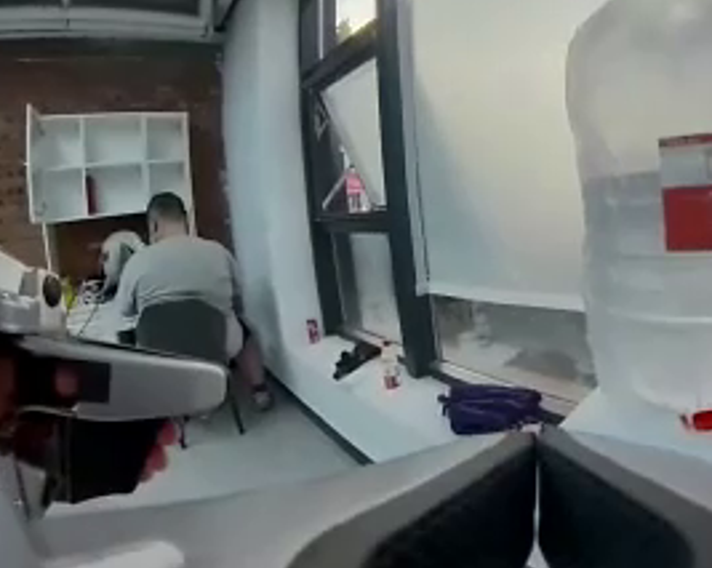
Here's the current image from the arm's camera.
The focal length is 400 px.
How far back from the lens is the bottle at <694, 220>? 0.23 meters.
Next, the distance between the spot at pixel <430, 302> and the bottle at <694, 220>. 1.50 meters.
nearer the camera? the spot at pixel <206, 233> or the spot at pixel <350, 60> The spot at pixel <350, 60>.
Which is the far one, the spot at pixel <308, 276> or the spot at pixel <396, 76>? The spot at pixel <308, 276>.
